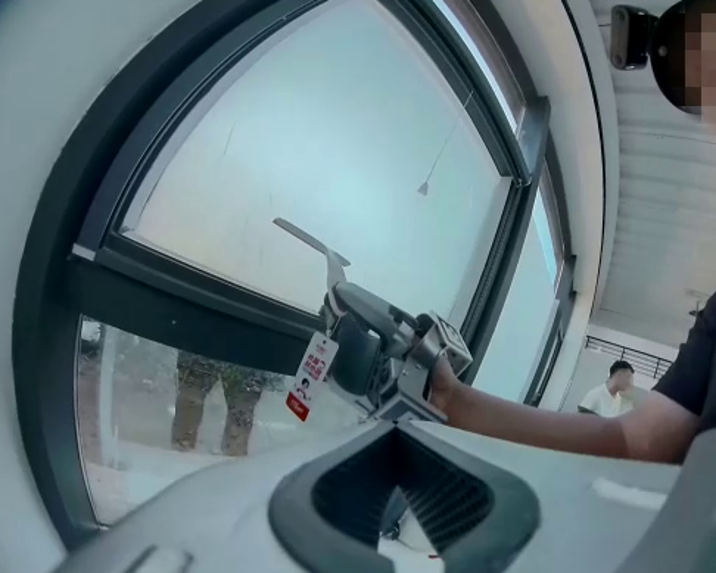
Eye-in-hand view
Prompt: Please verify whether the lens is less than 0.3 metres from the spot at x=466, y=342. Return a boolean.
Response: false

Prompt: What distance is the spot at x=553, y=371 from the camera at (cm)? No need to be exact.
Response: around 218 centimetres

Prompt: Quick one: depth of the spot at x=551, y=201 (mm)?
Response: around 1278 millimetres

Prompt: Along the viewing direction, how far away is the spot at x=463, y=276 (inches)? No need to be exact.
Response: around 26 inches

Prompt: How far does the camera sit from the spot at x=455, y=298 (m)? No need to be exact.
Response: around 0.66 metres

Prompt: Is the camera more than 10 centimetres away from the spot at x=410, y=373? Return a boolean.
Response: true

